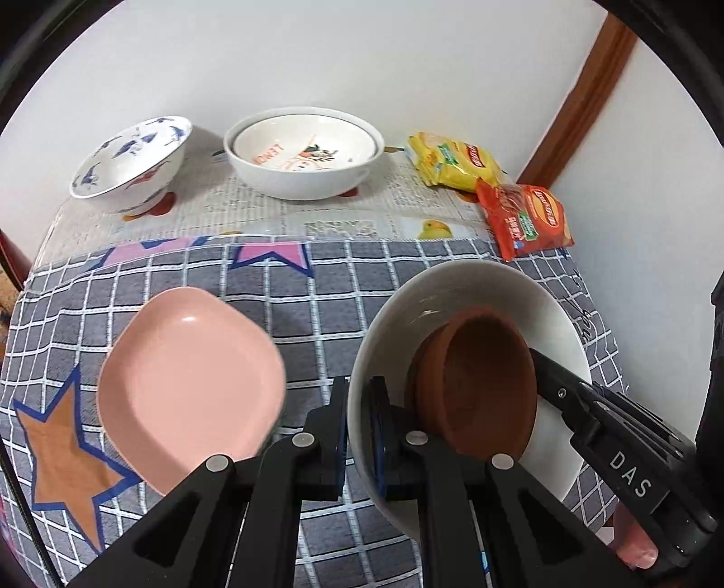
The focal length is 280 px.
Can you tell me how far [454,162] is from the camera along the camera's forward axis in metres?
0.35

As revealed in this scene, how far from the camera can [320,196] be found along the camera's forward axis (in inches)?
11.39

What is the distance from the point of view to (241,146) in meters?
0.28

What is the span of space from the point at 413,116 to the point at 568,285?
38.0 centimetres

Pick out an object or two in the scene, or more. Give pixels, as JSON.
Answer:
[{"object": "plain white wall", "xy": [317, 54]}]

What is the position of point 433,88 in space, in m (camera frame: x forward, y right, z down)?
(0.337, 0.127, -0.376)

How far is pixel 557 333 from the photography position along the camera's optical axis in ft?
0.39

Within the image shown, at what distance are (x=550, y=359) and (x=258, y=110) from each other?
45.8 cm

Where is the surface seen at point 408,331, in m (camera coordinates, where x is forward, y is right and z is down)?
(0.118, 0.022, 0.007)

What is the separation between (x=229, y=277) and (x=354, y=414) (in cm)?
20.3

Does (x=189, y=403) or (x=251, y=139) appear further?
(x=251, y=139)

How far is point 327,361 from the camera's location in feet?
0.76

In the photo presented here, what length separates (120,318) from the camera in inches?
7.74

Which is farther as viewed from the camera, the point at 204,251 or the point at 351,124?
the point at 351,124

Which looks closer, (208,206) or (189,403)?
(189,403)

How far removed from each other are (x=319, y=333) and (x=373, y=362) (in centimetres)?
14.7

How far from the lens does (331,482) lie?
0.07m

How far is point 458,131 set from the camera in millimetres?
422
